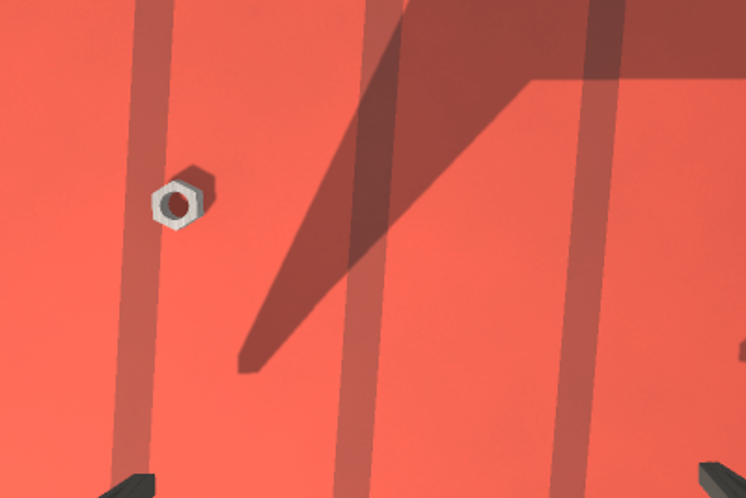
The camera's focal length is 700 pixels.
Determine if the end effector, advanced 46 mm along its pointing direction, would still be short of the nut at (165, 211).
No
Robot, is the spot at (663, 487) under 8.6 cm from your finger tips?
Yes
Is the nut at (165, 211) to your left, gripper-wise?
Yes
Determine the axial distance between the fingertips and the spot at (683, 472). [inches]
1.0 in
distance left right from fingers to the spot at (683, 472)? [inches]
Right: 2.4 in
